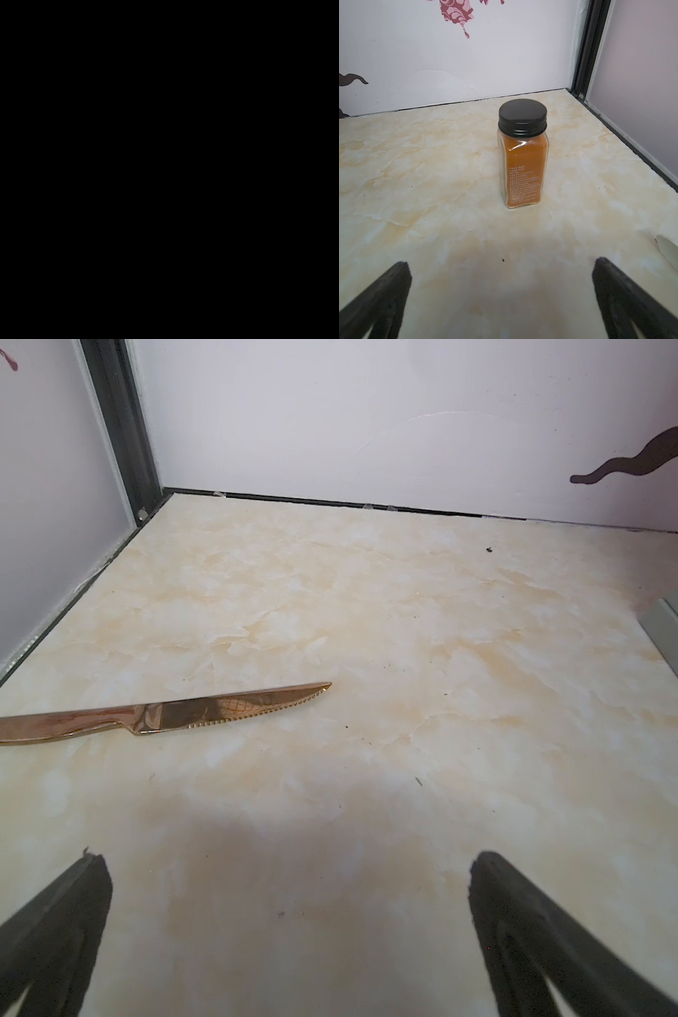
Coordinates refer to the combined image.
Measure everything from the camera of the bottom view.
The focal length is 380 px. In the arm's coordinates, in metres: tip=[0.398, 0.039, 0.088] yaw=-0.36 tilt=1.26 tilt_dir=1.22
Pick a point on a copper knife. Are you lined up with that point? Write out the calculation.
Copper knife: at (147, 715)
Spot straight below the gripper: (286, 953)
Offset right in the picture ~ -0.080 m
Offset up in the picture ~ 0.109 m
Picture right, in the arm's axes = (cos(yaw), sin(yaw)) = (cos(-0.36), sin(-0.36)) = (0.936, -0.352)
Picture up, in the arm's axes = (-sin(yaw), cos(yaw)) = (0.352, 0.936)
Move = offset right * picture right + offset up * picture up = -0.080 * (0.936, -0.352) + 0.109 * (0.352, 0.936) = (-0.037, 0.130) m
Goal = tip + move = (0.398, 0.039) + (-0.037, 0.130) = (0.361, 0.169) m
Distance to move = sqrt((-0.037)**2 + 0.130**2) = 0.135 m
Lined up (within 0.02 m)? 0.135 >= 0.02, so no
